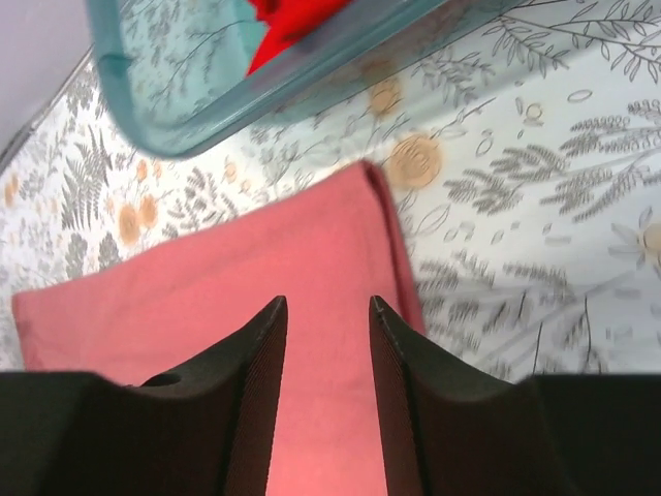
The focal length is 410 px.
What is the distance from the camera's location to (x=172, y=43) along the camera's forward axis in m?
0.322

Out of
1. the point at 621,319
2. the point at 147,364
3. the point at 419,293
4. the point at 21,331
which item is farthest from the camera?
the point at 21,331

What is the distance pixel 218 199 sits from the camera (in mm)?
300

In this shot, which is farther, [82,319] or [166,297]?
[82,319]

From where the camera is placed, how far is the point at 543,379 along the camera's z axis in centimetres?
3.4

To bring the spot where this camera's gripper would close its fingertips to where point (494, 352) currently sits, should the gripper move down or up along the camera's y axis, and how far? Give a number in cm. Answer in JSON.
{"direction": "down", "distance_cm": 2.6}

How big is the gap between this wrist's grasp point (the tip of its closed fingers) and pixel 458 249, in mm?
77

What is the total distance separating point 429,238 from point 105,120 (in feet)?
1.195

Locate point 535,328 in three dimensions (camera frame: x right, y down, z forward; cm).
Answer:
(8.7, 3.2, 17.2)

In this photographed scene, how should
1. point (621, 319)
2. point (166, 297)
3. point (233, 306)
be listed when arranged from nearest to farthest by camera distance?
1. point (621, 319)
2. point (233, 306)
3. point (166, 297)

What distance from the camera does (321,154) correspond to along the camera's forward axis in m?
0.236

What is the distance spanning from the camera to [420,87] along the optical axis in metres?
0.196

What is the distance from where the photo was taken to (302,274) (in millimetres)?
252

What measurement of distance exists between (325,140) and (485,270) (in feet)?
0.377

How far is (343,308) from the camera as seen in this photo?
234 millimetres

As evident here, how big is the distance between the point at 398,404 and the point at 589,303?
116mm

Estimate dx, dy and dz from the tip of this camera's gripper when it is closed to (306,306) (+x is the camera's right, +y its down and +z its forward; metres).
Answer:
(-0.014, 0.014, 0.103)

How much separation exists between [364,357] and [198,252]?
0.160m

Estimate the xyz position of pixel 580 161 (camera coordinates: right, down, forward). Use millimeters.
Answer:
(98, -36, 157)

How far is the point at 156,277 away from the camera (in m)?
0.353

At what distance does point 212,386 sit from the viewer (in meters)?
0.069

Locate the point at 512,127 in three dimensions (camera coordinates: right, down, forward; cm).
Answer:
(7.7, -5.3, 17.2)

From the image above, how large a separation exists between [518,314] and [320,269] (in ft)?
0.366

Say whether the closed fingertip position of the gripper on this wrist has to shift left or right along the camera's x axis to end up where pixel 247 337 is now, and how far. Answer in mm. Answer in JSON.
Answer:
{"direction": "left", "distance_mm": 20}

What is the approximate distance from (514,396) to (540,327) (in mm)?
151

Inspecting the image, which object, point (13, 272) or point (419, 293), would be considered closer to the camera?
point (419, 293)

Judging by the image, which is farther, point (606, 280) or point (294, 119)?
point (294, 119)
